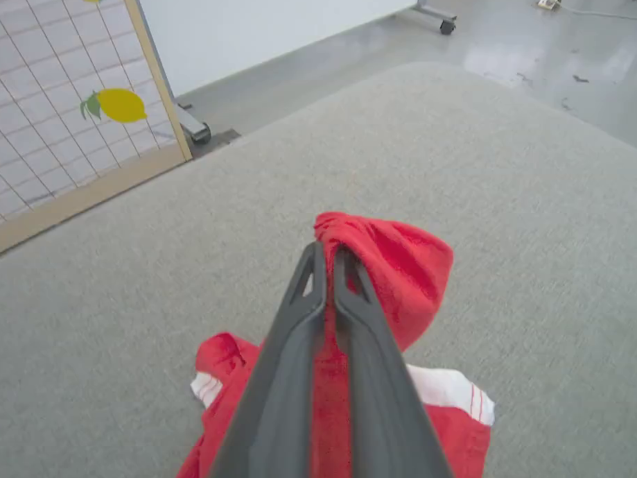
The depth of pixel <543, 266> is twenty-eight centimetres.
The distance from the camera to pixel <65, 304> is twenty-six centimetres.
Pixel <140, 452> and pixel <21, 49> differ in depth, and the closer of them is pixel <140, 452>.
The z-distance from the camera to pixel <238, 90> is one hundred ten centimetres.
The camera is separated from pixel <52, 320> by twenty-five centimetres.
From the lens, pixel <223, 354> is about twenty-two centimetres away.
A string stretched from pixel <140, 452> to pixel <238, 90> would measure one hundred eleven centimetres.
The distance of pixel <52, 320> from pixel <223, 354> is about fourteen centimetres.
